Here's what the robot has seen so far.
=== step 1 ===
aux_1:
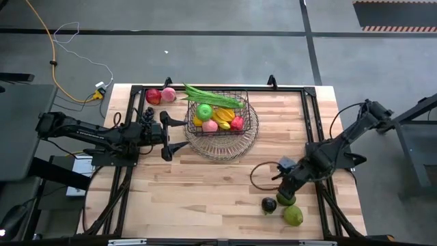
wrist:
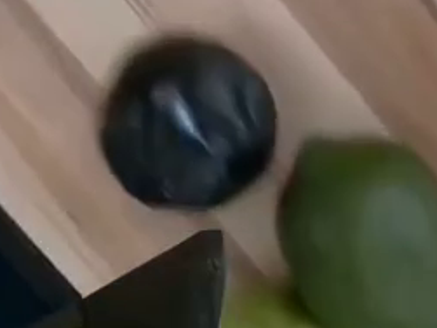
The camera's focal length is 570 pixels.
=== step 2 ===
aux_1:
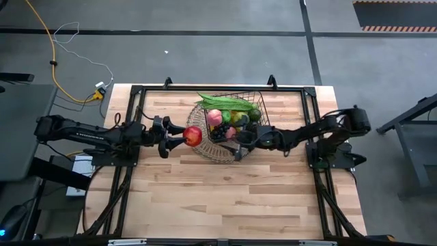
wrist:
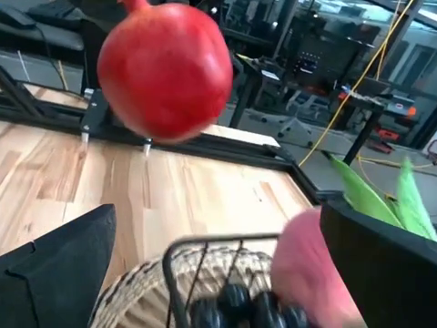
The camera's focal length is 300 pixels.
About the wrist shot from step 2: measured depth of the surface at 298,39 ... 205.0 cm
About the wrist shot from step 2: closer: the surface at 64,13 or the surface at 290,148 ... the surface at 64,13
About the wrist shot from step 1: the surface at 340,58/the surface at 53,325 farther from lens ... the surface at 340,58
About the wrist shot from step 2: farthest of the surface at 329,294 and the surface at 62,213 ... the surface at 62,213
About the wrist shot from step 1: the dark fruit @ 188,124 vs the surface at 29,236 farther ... the surface at 29,236
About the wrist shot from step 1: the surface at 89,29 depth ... 26.1 cm
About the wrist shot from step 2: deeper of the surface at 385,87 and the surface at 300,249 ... the surface at 385,87
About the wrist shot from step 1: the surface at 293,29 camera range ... 21.8 cm
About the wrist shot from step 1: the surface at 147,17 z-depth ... 24.6 cm
